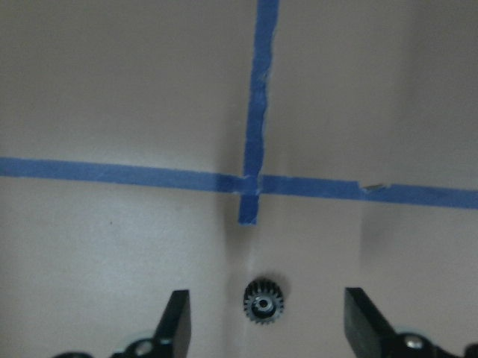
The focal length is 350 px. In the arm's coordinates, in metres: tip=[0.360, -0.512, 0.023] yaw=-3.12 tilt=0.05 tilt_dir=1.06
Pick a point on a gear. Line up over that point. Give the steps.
Gear: at (263, 294)
Where the gripper would land: (263, 277)
Error right in the image ~ 0.000 m
Error up in the image ~ -0.008 m
Image right, in the arm's axes = (cos(yaw), sin(yaw)) = (cos(-3.12), sin(-3.12)) = (-1.000, -0.022)
Image up, in the arm's axes = (-sin(yaw), cos(yaw)) = (0.022, -1.000)
Move = error right * image right + error up * image up = 0.000 * (-1.000, -0.022) + (-0.008) * (0.022, -1.000) = (0.000, 0.008) m
New position = tip + move = (0.360, -0.512) + (0.000, 0.008) = (0.360, -0.504) m
Length of the move = sqrt(0.000**2 + 0.008**2) = 0.008 m
Already lined up (within 0.02 m)? 0.008 < 0.02, so yes
